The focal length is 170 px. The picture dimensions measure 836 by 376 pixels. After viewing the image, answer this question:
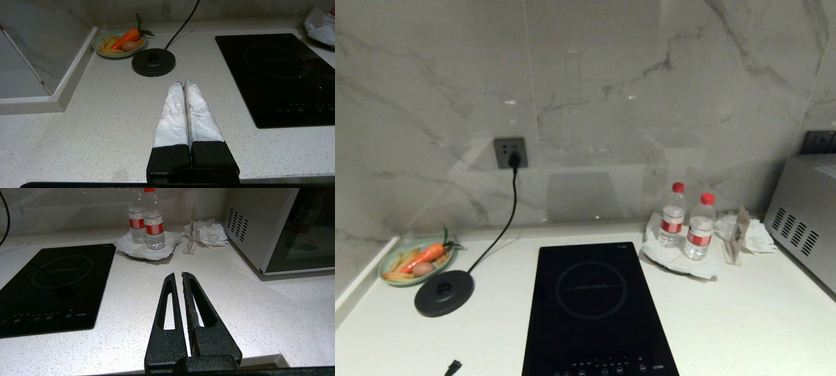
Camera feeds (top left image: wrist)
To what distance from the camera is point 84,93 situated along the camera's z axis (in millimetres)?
461

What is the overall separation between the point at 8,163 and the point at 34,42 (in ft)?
0.82

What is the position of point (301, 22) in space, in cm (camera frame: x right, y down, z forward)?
(54.4, -30.2, 68.9)

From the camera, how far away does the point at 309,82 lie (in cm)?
46.2

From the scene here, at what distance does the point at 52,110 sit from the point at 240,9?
0.73 meters

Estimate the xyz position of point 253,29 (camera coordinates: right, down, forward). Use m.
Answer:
(0.351, -0.279, 0.695)

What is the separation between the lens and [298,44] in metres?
0.60

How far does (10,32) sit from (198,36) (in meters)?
0.56

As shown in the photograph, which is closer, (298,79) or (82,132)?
(82,132)

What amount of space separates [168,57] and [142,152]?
318mm

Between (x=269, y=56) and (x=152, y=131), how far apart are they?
1.501 feet

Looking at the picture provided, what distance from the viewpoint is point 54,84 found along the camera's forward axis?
1.351 ft

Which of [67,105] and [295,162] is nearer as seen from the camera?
[295,162]

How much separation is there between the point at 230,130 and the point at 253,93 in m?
0.14

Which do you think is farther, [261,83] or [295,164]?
[261,83]

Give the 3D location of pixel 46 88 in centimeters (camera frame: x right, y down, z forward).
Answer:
(-28.3, -2.0, 39.2)

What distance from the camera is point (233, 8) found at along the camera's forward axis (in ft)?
2.18

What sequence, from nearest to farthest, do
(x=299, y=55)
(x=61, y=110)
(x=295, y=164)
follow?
(x=295, y=164), (x=61, y=110), (x=299, y=55)

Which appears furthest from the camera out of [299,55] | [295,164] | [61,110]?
[299,55]

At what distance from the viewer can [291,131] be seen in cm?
36.5

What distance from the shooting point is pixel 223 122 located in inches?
15.11

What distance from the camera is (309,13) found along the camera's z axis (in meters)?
0.68

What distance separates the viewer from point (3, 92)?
383 mm
